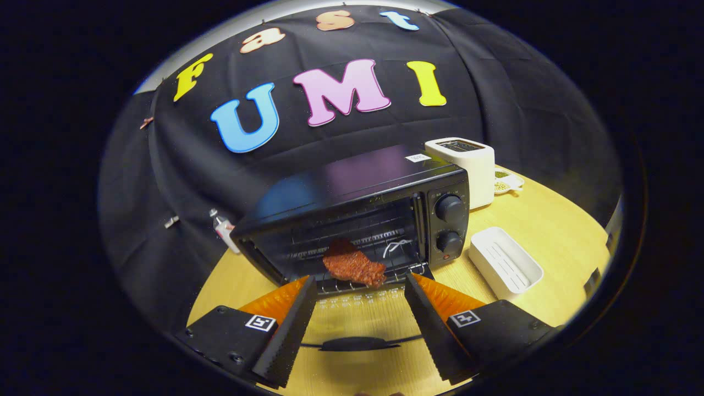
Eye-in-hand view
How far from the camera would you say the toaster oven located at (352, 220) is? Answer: The toaster oven located at (352, 220) sits about 38.6 centimeters away.
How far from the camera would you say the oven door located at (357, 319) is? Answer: The oven door located at (357, 319) sits about 21.6 centimeters away.
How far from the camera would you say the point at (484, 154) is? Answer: The point at (484, 154) sits about 29.7 centimeters away.
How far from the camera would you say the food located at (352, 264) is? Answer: The food located at (352, 264) sits about 22.2 centimeters away.
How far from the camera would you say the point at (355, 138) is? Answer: The point at (355, 138) sits about 70.0 centimeters away.
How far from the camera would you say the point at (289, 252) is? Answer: The point at (289, 252) sits about 32.1 centimeters away.
